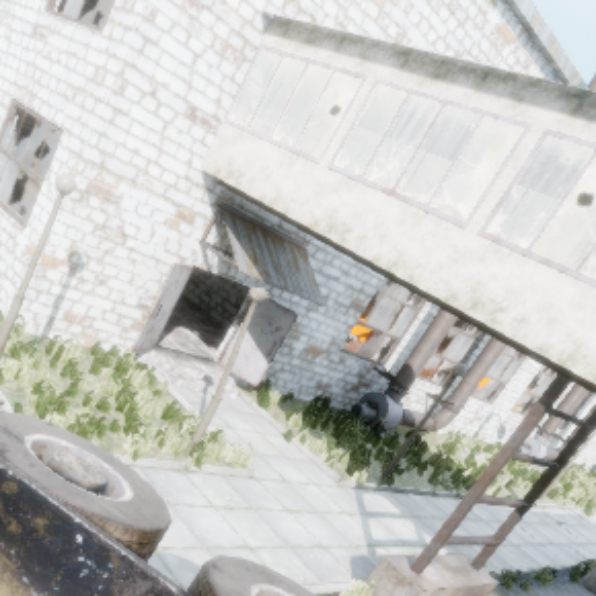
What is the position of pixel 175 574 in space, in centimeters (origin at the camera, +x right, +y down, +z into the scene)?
(-154, 357, 789)

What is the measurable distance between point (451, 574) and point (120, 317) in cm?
870

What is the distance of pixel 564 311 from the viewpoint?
937cm

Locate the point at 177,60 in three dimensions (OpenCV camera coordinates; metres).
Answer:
(-2.35, -4.30, 13.30)

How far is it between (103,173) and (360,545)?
871 cm

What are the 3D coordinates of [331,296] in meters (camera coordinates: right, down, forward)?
(0.85, 0.12, 19.38)

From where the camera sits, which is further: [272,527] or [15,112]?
[15,112]

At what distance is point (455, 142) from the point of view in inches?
603

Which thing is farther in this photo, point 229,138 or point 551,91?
point 229,138

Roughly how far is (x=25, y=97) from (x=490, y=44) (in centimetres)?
1138

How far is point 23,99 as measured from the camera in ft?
48.6

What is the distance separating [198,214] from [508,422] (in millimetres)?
21674

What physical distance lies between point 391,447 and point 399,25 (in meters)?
11.1

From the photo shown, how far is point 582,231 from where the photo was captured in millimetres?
24258

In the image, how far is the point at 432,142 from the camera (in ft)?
51.3

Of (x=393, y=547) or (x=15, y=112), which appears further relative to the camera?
(x=15, y=112)

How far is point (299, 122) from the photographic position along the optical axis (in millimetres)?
22793

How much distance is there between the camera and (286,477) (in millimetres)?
13477

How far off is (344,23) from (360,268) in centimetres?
633

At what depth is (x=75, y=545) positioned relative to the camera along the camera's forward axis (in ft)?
9.00

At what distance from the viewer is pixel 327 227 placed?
12110 mm

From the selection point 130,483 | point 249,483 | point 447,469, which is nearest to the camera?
point 130,483

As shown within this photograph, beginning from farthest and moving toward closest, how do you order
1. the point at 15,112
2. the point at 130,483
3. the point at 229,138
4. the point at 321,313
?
the point at 321,313 > the point at 15,112 > the point at 229,138 > the point at 130,483
